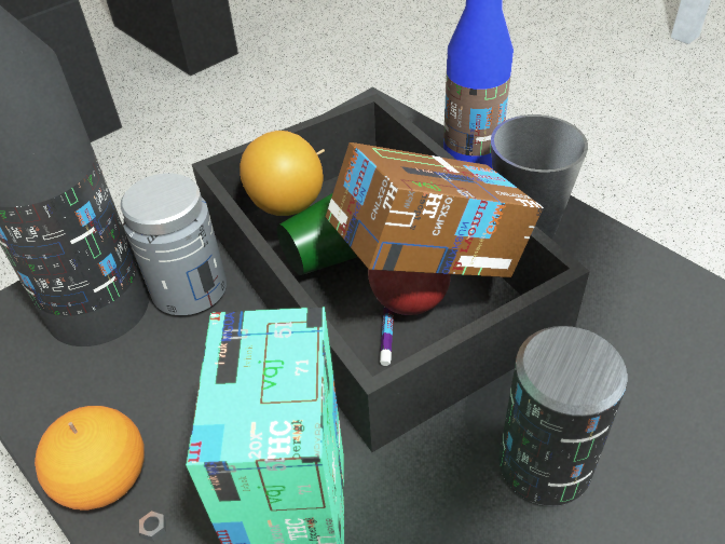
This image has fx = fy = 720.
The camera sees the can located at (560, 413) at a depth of 41.3 cm.
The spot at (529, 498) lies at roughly 49.2 cm from the camera.
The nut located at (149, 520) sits 50.1 cm from the camera.
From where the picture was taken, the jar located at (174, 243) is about 56.7 cm away.
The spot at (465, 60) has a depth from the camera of 63.8 cm.
